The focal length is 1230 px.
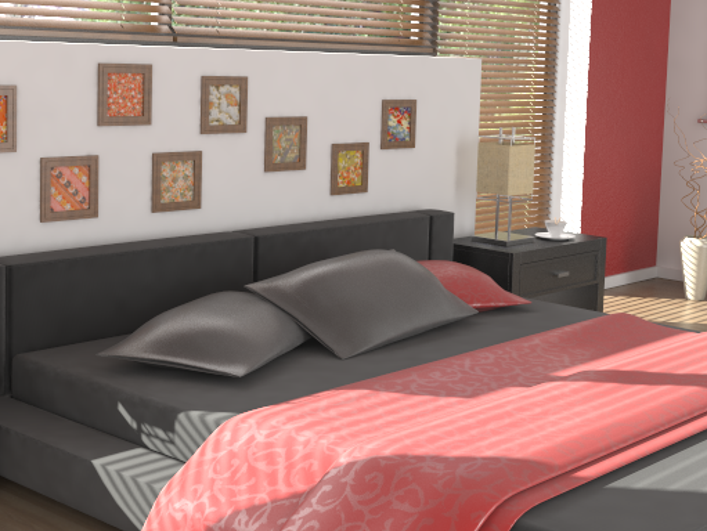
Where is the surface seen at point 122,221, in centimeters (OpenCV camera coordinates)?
(-75, -15, 411)

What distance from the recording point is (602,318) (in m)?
4.06

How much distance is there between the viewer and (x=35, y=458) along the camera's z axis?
130 inches

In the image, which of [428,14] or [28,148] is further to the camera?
[428,14]

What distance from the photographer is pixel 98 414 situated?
338 centimetres

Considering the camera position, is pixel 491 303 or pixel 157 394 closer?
pixel 157 394

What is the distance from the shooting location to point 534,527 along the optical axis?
2409 mm

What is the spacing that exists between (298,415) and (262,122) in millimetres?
1726

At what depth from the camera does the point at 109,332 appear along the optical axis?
392cm

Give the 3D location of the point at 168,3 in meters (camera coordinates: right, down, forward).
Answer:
(-0.66, -0.94, 4.43)

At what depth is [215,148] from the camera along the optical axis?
4.34m

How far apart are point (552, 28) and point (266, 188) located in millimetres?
2278

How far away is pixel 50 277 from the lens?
374 cm

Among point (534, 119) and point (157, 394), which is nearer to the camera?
point (157, 394)

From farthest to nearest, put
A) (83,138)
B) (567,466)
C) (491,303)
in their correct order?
1. (491,303)
2. (83,138)
3. (567,466)

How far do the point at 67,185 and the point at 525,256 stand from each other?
1922 mm

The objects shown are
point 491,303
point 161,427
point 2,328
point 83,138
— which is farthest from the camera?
point 491,303

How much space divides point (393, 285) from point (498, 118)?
219 centimetres

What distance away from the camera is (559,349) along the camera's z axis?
12.1ft

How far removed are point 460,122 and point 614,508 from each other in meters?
2.99

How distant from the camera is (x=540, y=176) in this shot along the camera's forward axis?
625 centimetres

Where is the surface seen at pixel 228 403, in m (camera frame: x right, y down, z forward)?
(-0.31, 0.35, 3.21)

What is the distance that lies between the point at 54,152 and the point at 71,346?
23.9 inches
